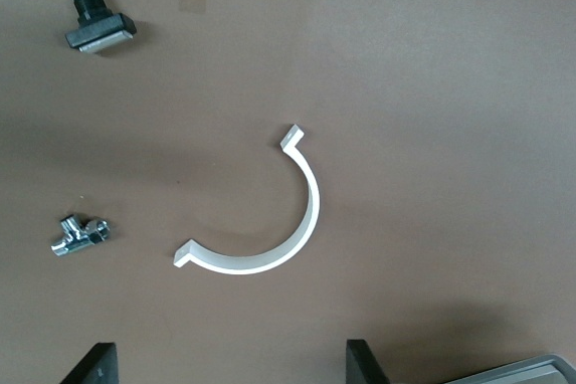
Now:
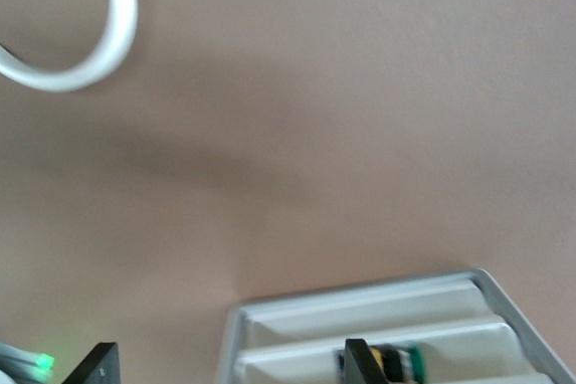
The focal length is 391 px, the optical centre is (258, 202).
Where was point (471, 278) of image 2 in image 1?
[552, 363]
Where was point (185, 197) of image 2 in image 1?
[333, 334]
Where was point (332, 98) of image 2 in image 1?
[458, 255]
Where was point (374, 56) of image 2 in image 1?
[491, 227]
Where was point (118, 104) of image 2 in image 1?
[288, 274]
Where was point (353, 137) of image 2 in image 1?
[470, 279]
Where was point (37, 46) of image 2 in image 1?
[225, 239]
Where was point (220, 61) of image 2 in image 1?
[377, 239]
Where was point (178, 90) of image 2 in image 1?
[340, 261]
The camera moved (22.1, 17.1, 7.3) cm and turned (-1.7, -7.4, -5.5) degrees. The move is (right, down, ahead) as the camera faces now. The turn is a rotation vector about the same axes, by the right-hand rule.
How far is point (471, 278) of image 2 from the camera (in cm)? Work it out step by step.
Match in image 1: (552, 363)
Lens distortion: small
Without the rotation = (552, 363) rotated by (1.7, 7.4, 5.5) degrees = (616, 399)
Disparity in x = 616 - 471 = 145 px
Pixels from centre = 616 - 258 = 358 px
Depth = (focal length * move right - pixels from centre * move ahead) / disparity = (391 * 22.1 - 358 * 7.3) / 145 = (8641.1 - 2613.4) / 145 = 6027.7 / 145 = 41.6 cm
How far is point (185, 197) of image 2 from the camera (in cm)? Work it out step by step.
Match in image 1: (333, 334)
Lens distortion: small
Without the rotation = (333, 334) rotated by (1.7, 7.4, 5.5) degrees = (373, 334)
Disparity in x = 373 - 185 = 188 px
Pixels from centre = 373 - 258 = 115 px
Depth = (focal length * move right - pixels from centre * move ahead) / disparity = (391 * 22.1 - 115 * 7.3) / 188 = (8641.1 - 839.5) / 188 = 7801.6 / 188 = 41.5 cm
